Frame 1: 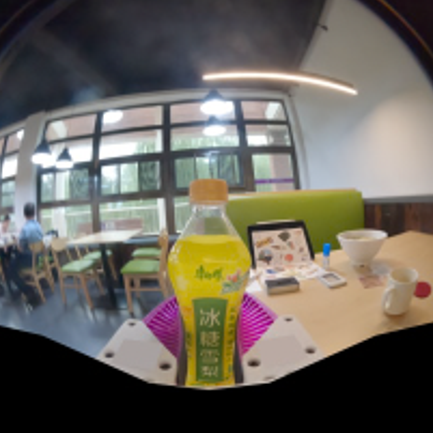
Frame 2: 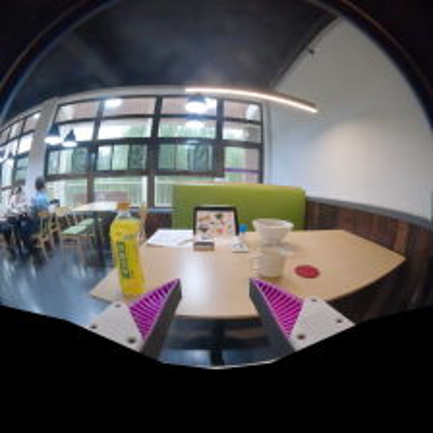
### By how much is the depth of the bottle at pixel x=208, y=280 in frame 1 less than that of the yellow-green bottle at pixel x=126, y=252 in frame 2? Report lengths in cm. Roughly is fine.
23

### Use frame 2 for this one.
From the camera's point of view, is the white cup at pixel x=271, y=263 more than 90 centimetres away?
Nope.

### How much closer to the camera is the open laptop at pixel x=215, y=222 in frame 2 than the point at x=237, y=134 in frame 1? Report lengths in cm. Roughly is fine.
216

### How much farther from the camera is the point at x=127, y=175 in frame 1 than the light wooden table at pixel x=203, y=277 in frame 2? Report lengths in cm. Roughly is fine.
243

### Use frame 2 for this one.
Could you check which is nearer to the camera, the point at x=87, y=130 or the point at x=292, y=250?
point at x=292, y=250

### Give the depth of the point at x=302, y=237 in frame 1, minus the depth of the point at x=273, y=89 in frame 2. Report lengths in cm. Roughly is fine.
-182

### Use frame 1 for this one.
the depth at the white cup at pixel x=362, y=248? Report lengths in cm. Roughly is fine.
43

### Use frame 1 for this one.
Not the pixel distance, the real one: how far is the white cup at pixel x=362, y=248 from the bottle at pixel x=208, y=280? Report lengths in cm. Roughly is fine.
56

